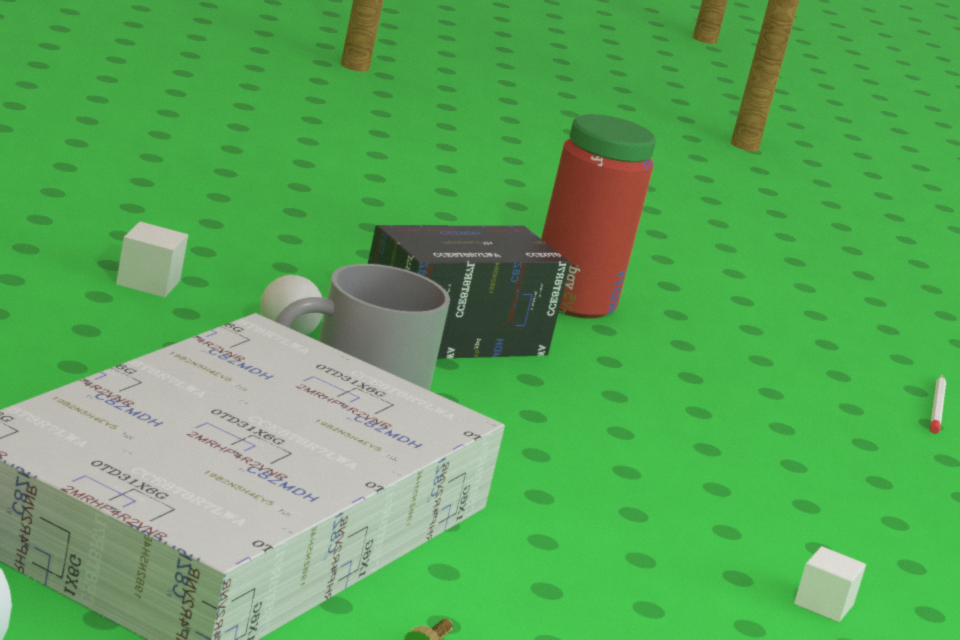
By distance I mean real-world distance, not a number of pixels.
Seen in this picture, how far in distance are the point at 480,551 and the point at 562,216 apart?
41.3 centimetres

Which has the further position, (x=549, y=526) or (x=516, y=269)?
(x=516, y=269)

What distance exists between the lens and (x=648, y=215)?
6.523 ft

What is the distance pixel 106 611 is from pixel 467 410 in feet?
0.935

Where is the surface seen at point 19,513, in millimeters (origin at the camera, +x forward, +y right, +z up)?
(1214, -239, -100)

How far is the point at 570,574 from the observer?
1354mm

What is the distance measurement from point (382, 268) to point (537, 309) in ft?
0.493

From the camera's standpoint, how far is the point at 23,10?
2147 mm

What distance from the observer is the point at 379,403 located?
1377 millimetres

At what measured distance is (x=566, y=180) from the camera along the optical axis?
170.2 cm

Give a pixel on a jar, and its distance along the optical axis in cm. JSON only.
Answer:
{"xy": [598, 209], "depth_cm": 169.5}

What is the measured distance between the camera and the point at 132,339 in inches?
60.09

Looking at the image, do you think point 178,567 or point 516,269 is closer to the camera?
point 178,567

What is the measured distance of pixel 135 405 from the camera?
1304 millimetres

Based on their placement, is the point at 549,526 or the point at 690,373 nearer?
the point at 549,526

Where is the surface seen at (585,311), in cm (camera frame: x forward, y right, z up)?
(172.5, 7.8, 0.6)

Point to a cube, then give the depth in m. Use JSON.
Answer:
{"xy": [152, 259], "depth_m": 1.594}

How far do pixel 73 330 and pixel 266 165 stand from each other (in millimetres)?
410

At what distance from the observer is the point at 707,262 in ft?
6.264
